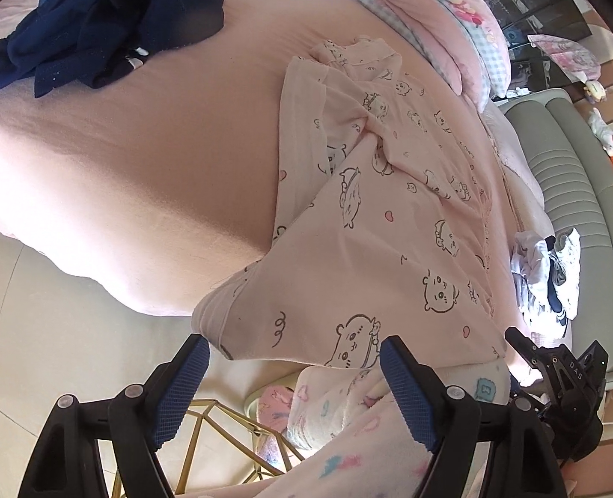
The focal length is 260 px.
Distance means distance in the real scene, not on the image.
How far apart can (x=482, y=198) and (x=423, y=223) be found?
0.23 m

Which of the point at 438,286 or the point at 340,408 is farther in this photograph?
the point at 340,408

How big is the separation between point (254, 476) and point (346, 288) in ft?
2.01

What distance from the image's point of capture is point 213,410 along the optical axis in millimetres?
453

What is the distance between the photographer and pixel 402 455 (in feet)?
0.37

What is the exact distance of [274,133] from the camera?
0.575ft

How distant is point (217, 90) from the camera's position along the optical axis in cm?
16.1

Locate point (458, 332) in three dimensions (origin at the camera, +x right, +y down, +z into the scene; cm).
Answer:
(11.9, 6.3, 17.2)

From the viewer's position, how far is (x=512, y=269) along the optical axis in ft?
1.39

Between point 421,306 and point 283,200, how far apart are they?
4.66 inches

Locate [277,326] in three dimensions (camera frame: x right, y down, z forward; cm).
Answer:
(-1.3, 3.5, 11.5)

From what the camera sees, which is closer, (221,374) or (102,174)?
(102,174)

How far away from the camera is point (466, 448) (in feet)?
0.14

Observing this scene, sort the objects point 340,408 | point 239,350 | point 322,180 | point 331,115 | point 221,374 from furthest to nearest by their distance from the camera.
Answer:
point 221,374 > point 340,408 > point 331,115 > point 322,180 > point 239,350

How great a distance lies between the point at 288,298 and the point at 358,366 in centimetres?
6.9

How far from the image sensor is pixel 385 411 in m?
0.17

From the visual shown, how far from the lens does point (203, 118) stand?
0.486ft

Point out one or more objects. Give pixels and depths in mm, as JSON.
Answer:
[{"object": "bed", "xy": [147, 153], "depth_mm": 123}]
